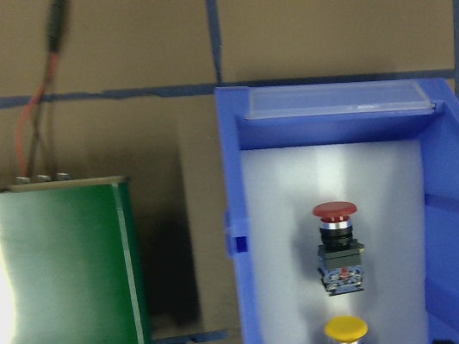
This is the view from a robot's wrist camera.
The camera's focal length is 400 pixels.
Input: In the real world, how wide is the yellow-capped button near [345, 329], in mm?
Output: 40 mm.
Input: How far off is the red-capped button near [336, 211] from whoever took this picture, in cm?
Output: 33.7 cm.
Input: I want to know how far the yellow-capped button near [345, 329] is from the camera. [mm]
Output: 363 mm.
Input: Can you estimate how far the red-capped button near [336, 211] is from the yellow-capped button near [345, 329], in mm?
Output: 111 mm.
